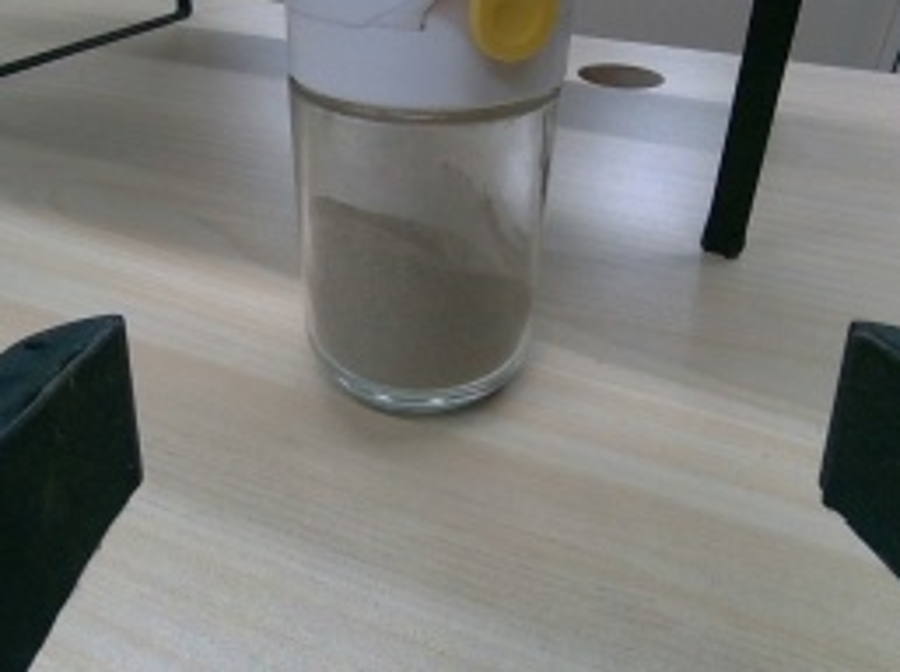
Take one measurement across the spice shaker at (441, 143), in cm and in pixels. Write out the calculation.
Physical span ≈ 6.2 cm
Endpoints: (295, 143), (551, 143)
Apparent span = 551 − 295 = 256 px
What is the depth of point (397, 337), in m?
0.196
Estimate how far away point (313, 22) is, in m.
0.162
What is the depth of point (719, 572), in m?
0.167
